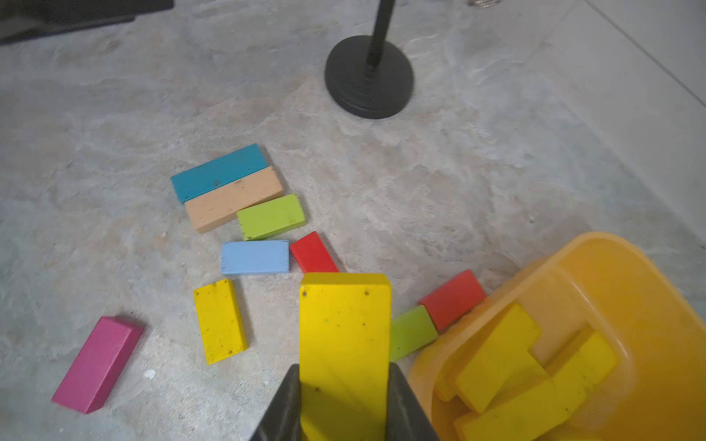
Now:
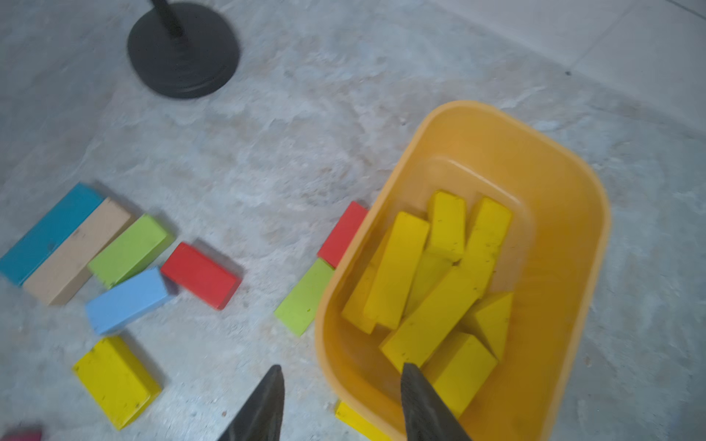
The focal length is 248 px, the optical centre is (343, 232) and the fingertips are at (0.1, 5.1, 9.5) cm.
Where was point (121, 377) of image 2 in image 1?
[227, 320]
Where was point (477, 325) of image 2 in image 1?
out of view
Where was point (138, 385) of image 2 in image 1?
[237, 334]
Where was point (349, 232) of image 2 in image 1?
[456, 297]
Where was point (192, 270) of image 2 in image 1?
[313, 258]
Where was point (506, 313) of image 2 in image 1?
out of view
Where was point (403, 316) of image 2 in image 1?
[490, 404]
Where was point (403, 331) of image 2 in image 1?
[486, 419]
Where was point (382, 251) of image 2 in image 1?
[489, 333]
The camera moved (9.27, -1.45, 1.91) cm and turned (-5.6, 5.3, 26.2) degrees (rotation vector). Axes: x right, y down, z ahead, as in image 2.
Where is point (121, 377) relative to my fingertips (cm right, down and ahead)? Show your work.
In image 1: (227, 320)
Lens distortion: small
Without the rotation = (227, 320) rotated by (5.6, -5.3, -26.2) degrees = (250, 344)
Parallax in x = 250 − 121 = 129 px
Pixels from centre = 250 − 343 = -93 px
Depth = (focal length × move right − pixels from centre × move ahead) ÷ parallax = (248 × 9.27 − (-93) × 1.91) ÷ 129 = (2298.96 − (-177.63)) ÷ 129 = 2476.59 ÷ 129 = 19.2 cm
Right of the camera ≈ -17.2 cm
Down from the camera ≈ 10.5 cm
Offset = (right, down, depth) − fingertips = (-17.2, 10.5, 19.2) − (0.1, 5.1, 9.5) = (-17.3, 5.4, 9.7) cm
Would closing now pinch that exact spot? no
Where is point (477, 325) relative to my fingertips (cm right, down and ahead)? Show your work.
In image 1: out of view, so can't triangulate
Depth by eye ≈ 20.5 cm
Right of the camera ≈ 11.1 cm
Down from the camera ≈ 7.2 cm
Offset = (right, down, depth) − fingertips = (11.1, 7.2, 20.5) − (0.1, 5.1, 9.5) = (11.0, 2.1, 11.0) cm
Would closing now pinch that exact spot? no
